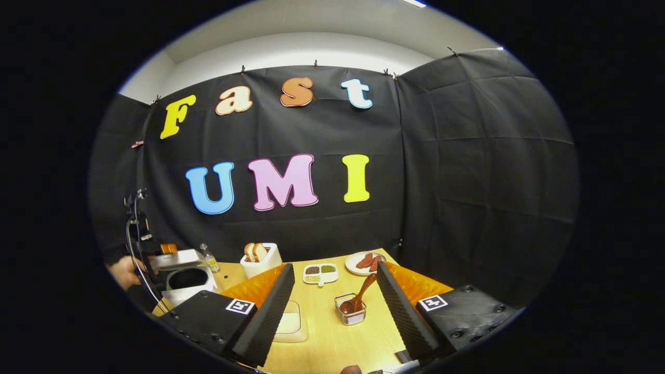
Check whether the distance from the camera to the spot at pixel (313,297) is below 50 in. Yes
how far away is the spot at pixel (327,223) from the spot at pixel (459,272) 33.8 in
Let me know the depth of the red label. I don't see a red label.
